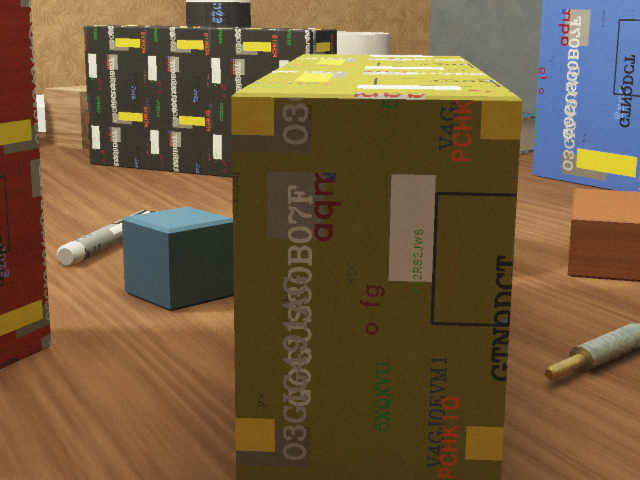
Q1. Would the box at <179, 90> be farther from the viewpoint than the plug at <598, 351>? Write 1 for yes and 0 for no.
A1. 1

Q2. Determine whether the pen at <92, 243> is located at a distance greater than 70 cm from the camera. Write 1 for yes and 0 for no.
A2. 0

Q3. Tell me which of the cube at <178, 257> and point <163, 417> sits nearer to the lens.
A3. Point <163, 417>.

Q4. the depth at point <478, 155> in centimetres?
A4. Approx. 20.5 cm.

